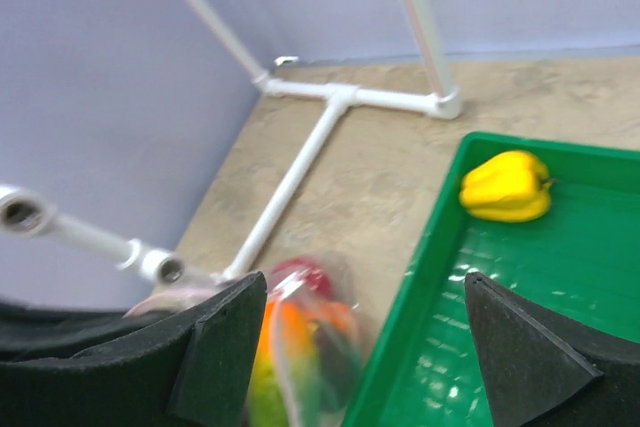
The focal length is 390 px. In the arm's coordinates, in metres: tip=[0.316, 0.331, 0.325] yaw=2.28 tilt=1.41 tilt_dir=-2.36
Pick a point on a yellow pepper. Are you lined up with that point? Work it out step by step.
Yellow pepper: pixel (506, 186)
Where the gripper would land, going straight down: (487, 398)
Error right in the image ~ 0.061 m
Error up in the image ~ 0.190 m
Image right, in the arm's axes = (cos(yaw), sin(yaw)) = (cos(2.28), sin(2.28)) = (-0.651, 0.759)
Image up, in the arm's axes = (-sin(yaw), cos(yaw)) = (-0.759, -0.651)
Move = error right * image right + error up * image up = 0.061 * (-0.651, 0.759) + 0.190 * (-0.759, -0.651) = (-0.184, -0.077) m
Target = tip + move = (0.316, 0.331) + (-0.184, -0.077) = (0.132, 0.254) m
Length of the move = sqrt((-0.184)**2 + (-0.077)**2) = 0.199 m
Lined up (within 0.02 m)? 0.199 >= 0.02, so no
